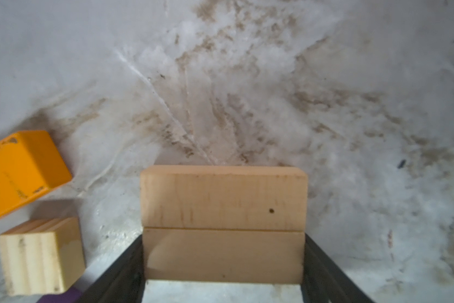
If I crop the image to keep only what lies left of the gripper, will the tan cube near [39, 247] still be in the crop?

Yes

Reading the picture upward from its lower edge, which comes last, the yellow-orange block near [18, 170] or the tan cube near [39, 247]?

The yellow-orange block

